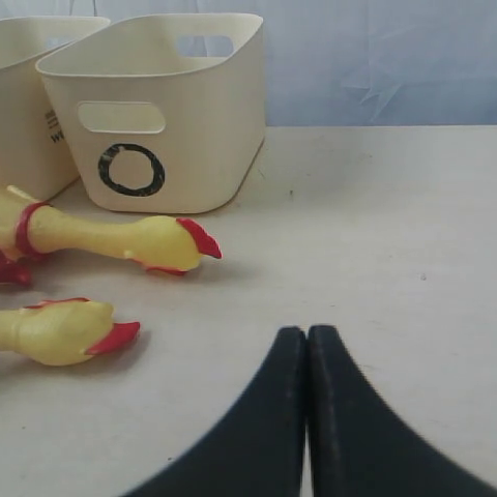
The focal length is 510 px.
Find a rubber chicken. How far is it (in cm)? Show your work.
Pixel: (54, 331)
Edge pixels: (55, 301), (60, 366)
Apparent size = √((60 - 55)² + (366 - 301)²) = 65 px
Actual size ≈ 4.3 cm
Distance = focal length · actual size / apparent size = 510 · 4.3 / 65 = 33.7 cm
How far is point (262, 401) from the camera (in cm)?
8.4
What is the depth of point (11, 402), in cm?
32.9
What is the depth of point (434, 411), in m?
0.310
